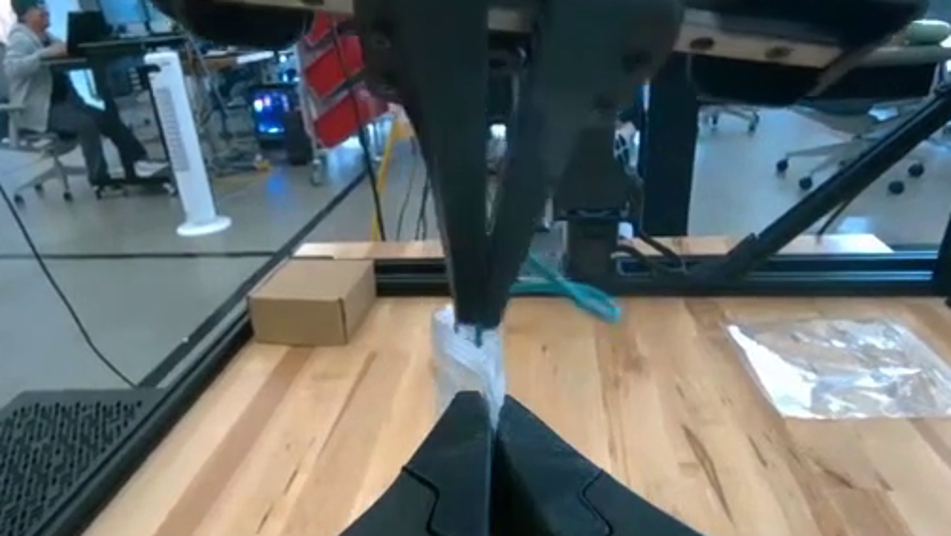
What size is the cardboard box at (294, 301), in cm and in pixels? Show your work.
Physical size: about 12.9 cm
Edge pixels: (250, 301), (372, 301)
Size in the image = 372 - 250 = 122 px
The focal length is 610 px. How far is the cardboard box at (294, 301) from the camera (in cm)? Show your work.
Distance from the camera = focal length * physical size / size in the image = 610 * 12.9 / 122 = 64.5 cm
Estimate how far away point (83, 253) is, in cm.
321.3
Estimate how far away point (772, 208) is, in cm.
286.4
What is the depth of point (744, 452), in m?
0.437
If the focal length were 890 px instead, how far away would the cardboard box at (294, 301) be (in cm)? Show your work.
Distance from the camera = focal length * physical size / size in the image = 890 * 12.9 / 122 = 94.1 cm
